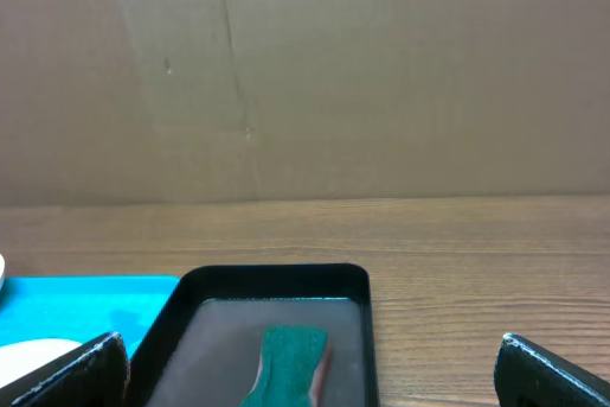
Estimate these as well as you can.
1. Operator question: how far should I jog the arm left/right and up/down to center on the glossy black tray at column 198, row 354 (cm)?
10.0 centimetres to the left, 18.7 centimetres down
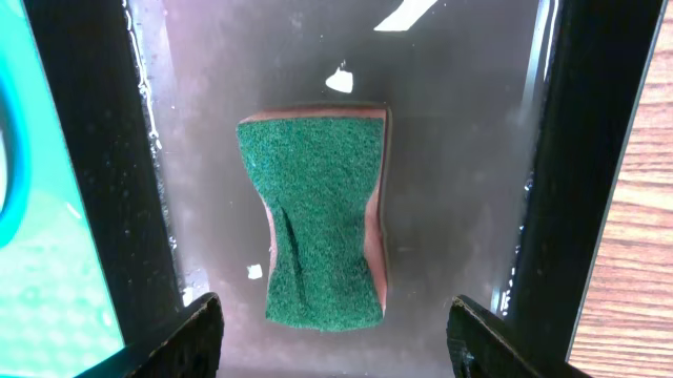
2. Operator question: how far should I jog the arm left/right and up/down to center on the green sponge at column 311, row 156 (cm)?
0.8 centimetres to the left, 3.1 centimetres up
